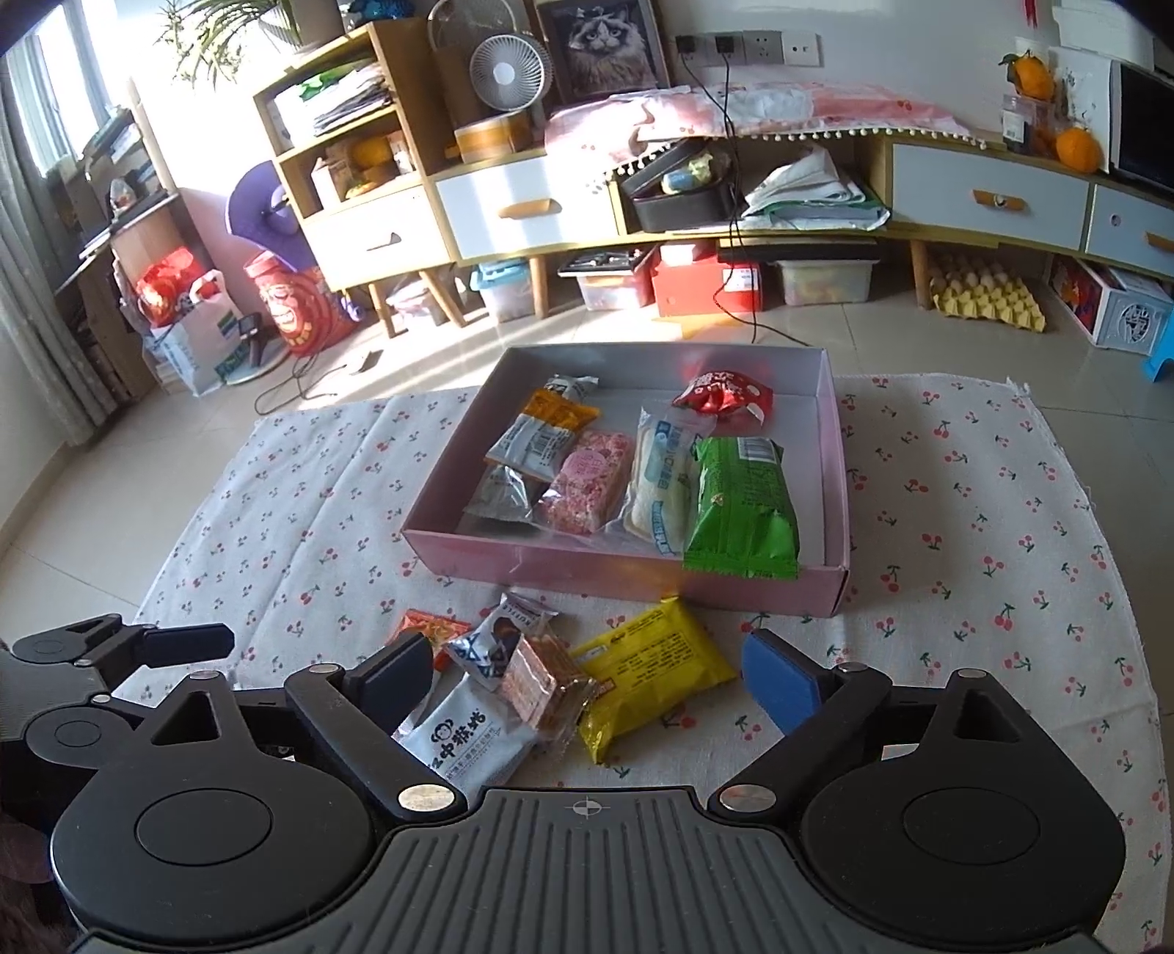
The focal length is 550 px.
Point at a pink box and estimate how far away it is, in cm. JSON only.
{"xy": [454, 544], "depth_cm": 30.7}
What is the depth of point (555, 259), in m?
1.14
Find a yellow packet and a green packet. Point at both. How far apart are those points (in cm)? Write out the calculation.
Yellow packet: at (658, 660), depth ≈ 25.5 cm
Green packet: at (748, 531), depth ≈ 25.3 cm
Offset in the image plane ≈ 7.5 cm
Depth offset = 25.5 - 25.3 = 0.2 cm
Total distance = √(offset in the image plane² + depth offset²) = √(7.5² + 0.2²) = 7.5 cm
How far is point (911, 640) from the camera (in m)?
0.25
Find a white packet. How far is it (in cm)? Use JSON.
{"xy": [475, 740], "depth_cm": 25.0}
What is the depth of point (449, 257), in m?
1.11
